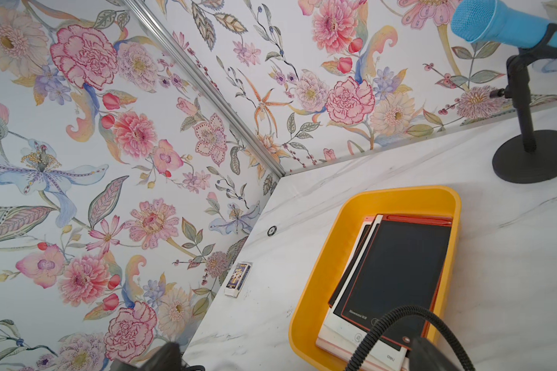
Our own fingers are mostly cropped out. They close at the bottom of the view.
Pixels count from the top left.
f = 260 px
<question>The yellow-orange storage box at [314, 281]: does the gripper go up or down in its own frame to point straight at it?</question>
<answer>Shift down.</answer>
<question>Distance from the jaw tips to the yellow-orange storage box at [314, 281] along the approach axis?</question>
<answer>354 mm ahead.</answer>
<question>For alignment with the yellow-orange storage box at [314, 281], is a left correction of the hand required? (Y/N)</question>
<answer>N</answer>
